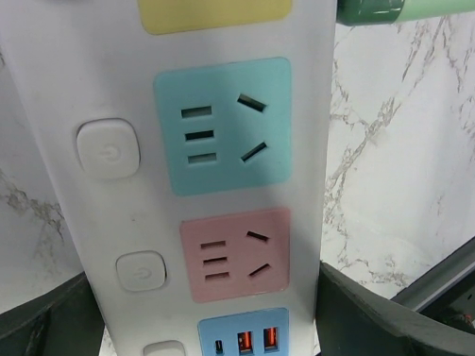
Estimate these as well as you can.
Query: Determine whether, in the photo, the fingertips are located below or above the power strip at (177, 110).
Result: In the photo, the fingertips are below the power strip at (177, 110).
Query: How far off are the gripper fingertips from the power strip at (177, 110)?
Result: That's about 7.5 centimeters.
